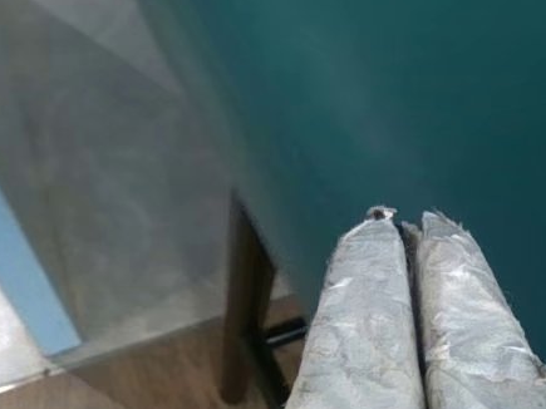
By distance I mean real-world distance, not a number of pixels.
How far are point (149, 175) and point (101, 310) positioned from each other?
0.608ft

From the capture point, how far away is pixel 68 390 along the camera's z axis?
2.732ft

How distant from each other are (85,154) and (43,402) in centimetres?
31.5

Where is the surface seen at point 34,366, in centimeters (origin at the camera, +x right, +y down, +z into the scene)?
(-24.3, 16.9, 84.9)

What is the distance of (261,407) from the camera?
816 mm

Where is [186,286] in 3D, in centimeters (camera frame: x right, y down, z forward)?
(-9.2, 9.2, 90.1)

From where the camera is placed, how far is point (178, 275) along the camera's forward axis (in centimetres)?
90.9

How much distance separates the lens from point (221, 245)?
3.048 ft

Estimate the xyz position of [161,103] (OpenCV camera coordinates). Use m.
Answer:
(-0.136, -0.123, 1.055)

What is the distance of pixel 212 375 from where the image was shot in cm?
83.8

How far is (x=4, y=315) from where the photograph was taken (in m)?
0.885

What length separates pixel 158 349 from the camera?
85.7 cm

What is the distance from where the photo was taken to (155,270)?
35.93 inches

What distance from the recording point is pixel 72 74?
1.086m
